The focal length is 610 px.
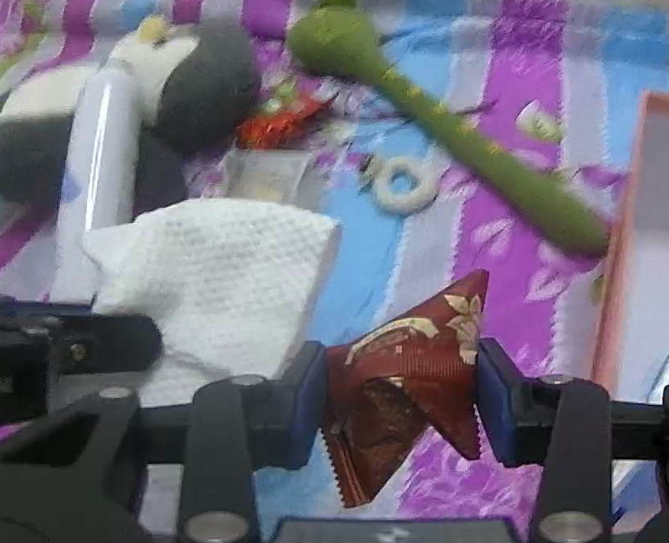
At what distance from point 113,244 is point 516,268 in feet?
0.946

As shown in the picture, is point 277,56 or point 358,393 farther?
point 277,56

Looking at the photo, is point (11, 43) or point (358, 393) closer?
point (358, 393)

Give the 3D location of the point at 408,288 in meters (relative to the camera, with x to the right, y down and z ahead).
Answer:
(0.050, 0.012, 0.409)

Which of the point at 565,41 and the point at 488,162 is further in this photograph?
the point at 565,41

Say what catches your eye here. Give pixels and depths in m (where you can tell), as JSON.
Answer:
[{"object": "red pouch", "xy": [411, 375], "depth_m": 0.138}, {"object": "pink box", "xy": [623, 228]}]

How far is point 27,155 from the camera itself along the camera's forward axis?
46.7 cm

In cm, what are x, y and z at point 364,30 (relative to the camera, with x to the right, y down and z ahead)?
(2.9, -25.8, 61.3)

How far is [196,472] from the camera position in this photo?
79mm

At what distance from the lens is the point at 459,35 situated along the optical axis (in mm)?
604

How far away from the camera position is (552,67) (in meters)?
0.562

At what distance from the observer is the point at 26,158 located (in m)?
0.466

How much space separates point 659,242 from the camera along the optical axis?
0.399 meters

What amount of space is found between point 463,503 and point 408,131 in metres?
0.352

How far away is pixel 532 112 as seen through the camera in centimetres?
51.5

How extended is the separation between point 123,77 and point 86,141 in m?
0.070

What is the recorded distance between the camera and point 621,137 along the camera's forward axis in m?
0.485

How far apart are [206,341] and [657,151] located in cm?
32.5
